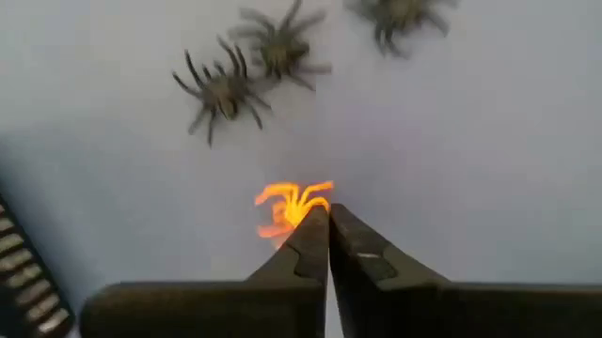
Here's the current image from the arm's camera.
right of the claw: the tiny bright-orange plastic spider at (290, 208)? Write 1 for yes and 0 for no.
0
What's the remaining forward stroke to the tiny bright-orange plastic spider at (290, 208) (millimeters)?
6
